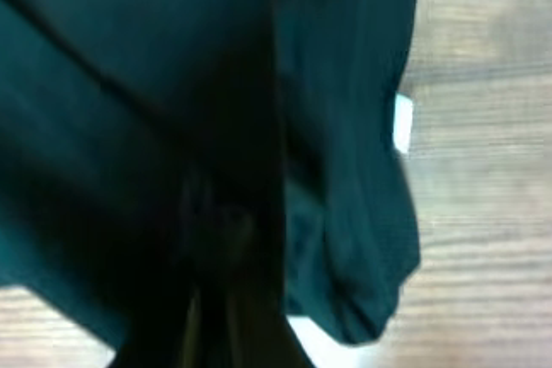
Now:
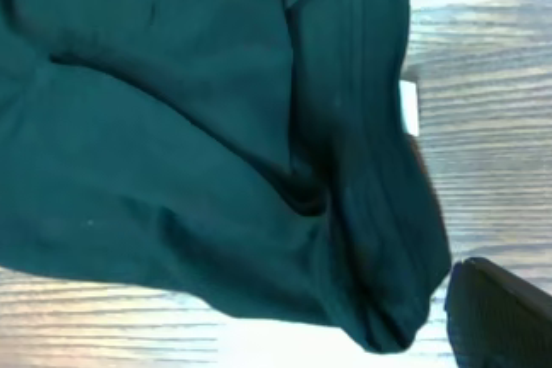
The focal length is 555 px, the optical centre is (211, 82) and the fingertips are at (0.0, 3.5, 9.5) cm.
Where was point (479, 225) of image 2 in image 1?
[435, 222]
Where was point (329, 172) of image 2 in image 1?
[317, 180]
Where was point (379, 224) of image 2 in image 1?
[356, 228]
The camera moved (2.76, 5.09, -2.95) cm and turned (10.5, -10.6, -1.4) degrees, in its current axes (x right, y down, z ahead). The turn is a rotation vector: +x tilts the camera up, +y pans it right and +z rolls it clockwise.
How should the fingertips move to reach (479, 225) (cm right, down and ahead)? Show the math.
Match in image 1: (435, 222)
Lens distortion: small
Without the rotation = (435, 222) rotated by (-10.5, 10.6, 1.4) degrees = (583, 367)
Parallax in y = 367 - 225 = 142 px
Pixels from centre = 367 - 82 = 285 px
Depth = (focal length * move down - pixels from centre * move ahead) / parallax = (555 * 5.09 - 285 * (-2.95)) / 142 = (2824.95 - (-840.75)) / 142 = 3665.7 / 142 = 25.8 cm
Right of the camera ~ 12.6 cm
Down from the camera ~ 6.7 cm
From the fingertips = (right, down, depth) - fingertips = (12.6, 6.7, 25.8) - (0.0, 3.5, 9.5) = (12.6, 3.2, 16.3) cm
Between the fingers? no
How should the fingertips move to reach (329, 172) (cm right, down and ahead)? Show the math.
Match in image 1: (317, 180)
Lens distortion: small
Without the rotation = (317, 180) rotated by (-10.5, 10.6, 1.4) degrees = (434, 303)
Parallax in y = 303 - 172 = 131 px
Pixels from centre = 303 - 82 = 221 px
Depth = (focal length * move down - pixels from centre * move ahead) / parallax = (555 * 5.09 - 221 * (-2.95)) / 131 = (2824.95 - (-651.95)) / 131 = 3476.9 / 131 = 26.5 cm
Right of the camera = (x - centre x) * depth / focal length = (329 - 211) * 26.5 / 555 = 5.6 cm
Down from the camera = (y - centre y) * depth / focal length = (172 - 82) * 26.5 / 555 = 4.3 cm
From the fingertips = (right, down, depth) - fingertips = (5.6, 4.3, 26.5) - (0.0, 3.5, 9.5) = (5.6, 0.8, 17.0) cm
Between the fingers? no
